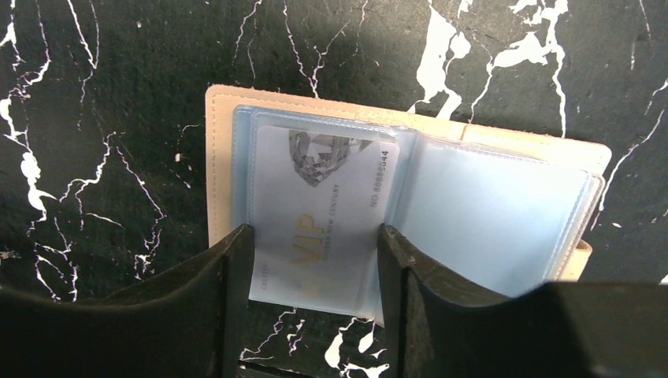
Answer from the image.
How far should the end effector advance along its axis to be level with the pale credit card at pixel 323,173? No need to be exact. 1 centimetre
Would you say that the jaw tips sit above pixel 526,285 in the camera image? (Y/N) Y
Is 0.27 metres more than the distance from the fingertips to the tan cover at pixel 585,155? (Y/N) Y
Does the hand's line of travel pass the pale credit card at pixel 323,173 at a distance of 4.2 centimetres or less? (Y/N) Y
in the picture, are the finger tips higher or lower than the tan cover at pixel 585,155 lower
